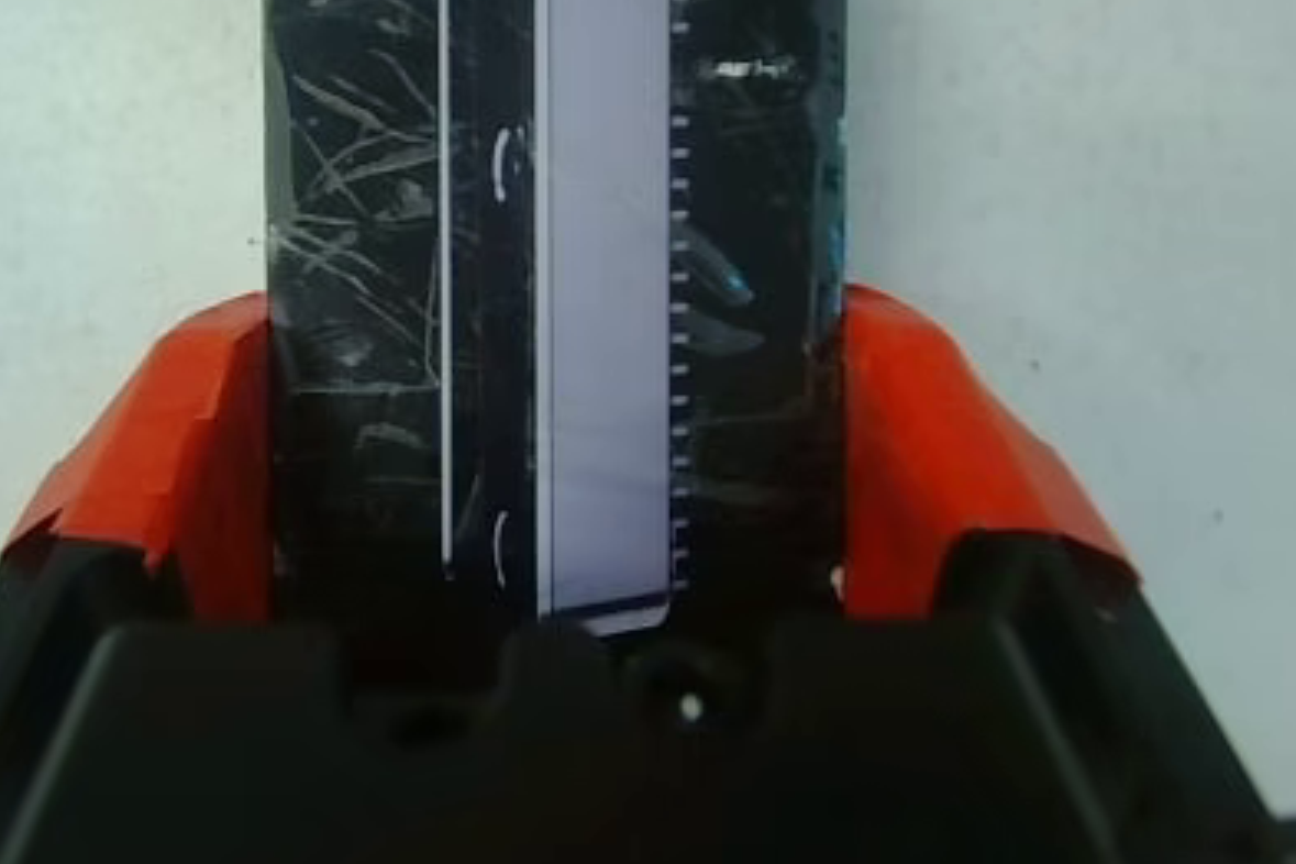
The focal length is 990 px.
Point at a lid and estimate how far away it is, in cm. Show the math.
Pixel: (598, 136)
Endpoints: (268, 105), (842, 105)
Size in the image = 842 - 268 = 574 px
Actual size ≈ 6.1 cm
Distance from the camera = focal length * actual size / size in the image = 990 * 6.1 / 574 = 10.5 cm
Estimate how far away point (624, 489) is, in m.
0.102
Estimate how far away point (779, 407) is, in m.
0.106
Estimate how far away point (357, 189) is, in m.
0.105
